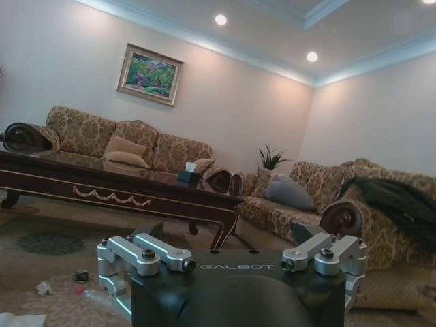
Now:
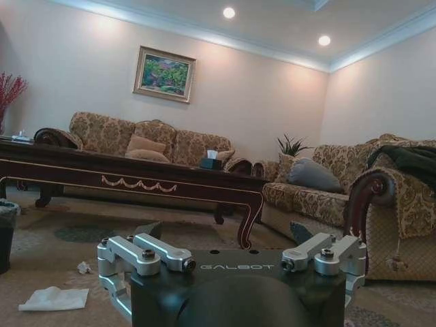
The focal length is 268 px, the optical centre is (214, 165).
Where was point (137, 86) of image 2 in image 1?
[121, 84]
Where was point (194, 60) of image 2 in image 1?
[182, 63]
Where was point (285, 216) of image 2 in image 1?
[258, 232]
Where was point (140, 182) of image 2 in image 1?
[113, 194]
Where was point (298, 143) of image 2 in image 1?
[279, 155]
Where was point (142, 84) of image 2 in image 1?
[126, 83]
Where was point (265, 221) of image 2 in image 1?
[239, 234]
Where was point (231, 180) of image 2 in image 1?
[206, 197]
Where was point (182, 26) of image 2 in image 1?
[173, 27]
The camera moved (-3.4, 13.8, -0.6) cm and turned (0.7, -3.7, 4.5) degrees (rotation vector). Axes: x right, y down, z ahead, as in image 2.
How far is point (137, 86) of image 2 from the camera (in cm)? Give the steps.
Same point in image 1: (121, 84)
Lens distortion: small
With the camera's turn undone = (121, 84) rotated by (-0.7, 3.7, -4.5) degrees = (135, 96)
Shift in y = 96 - 86 = 10 px
Pixels from centre = 96 - 165 = -69 px
Depth = (focal length * move down - pixels from centre * move ahead) / shift = (268 * 13.8 - (-69) * (-0.6)) / 10 = (3698.4 - 41.4) / 10 = 3657 / 10 = 365.7 cm
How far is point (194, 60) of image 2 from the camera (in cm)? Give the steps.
Same point in image 1: (182, 63)
Lens distortion: small
With the camera's turn undone = (182, 63) rotated by (-0.7, 3.7, -4.5) degrees = (192, 69)
Shift in y = 69 - 60 = 9 px, too small to triangulate
Depth by eye: about 389.2 cm
